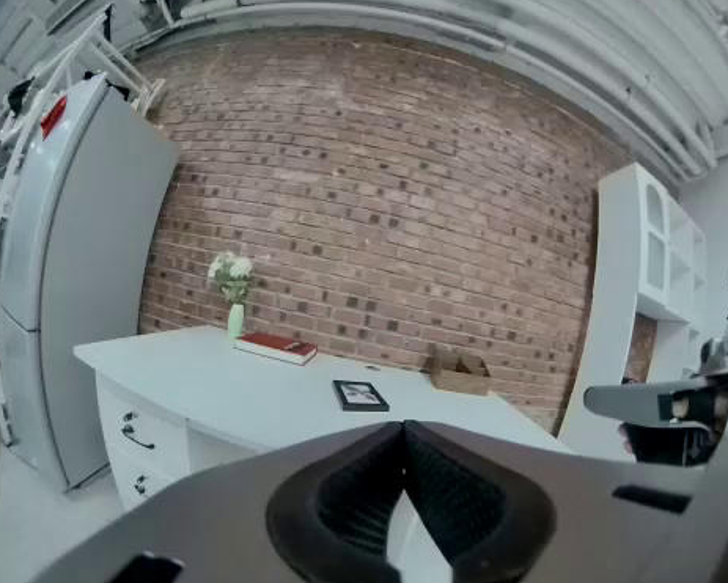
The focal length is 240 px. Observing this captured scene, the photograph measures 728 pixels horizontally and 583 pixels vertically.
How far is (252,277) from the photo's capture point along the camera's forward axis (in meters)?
0.952

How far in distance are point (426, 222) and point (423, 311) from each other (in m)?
0.371

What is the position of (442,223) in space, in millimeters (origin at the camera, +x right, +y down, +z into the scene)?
(320, -287, 938)

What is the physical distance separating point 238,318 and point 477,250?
99.4 cm

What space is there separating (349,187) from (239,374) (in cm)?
78.9

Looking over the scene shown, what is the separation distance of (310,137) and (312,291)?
2.237 feet

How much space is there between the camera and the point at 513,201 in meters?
0.934

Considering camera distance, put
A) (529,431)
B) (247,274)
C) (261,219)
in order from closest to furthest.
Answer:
(529,431), (247,274), (261,219)

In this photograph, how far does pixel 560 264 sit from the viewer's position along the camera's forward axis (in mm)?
912

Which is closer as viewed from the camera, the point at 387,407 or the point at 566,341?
the point at 387,407

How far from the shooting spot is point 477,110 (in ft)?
3.158

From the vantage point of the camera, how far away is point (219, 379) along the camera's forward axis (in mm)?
491

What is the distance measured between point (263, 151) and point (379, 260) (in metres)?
0.722

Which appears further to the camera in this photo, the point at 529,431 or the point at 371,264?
the point at 371,264

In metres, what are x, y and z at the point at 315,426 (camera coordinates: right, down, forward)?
(-0.095, 0.242, 0.393)

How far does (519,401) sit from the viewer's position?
2.897 feet

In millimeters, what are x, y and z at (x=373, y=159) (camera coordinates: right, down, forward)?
(28, -565, 958)

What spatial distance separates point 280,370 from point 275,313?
34.5cm

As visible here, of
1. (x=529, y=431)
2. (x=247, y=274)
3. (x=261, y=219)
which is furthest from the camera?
(x=261, y=219)

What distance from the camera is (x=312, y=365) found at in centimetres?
74.7

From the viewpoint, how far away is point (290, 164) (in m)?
0.969

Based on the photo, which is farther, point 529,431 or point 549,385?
point 549,385

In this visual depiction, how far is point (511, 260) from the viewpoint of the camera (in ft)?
3.022
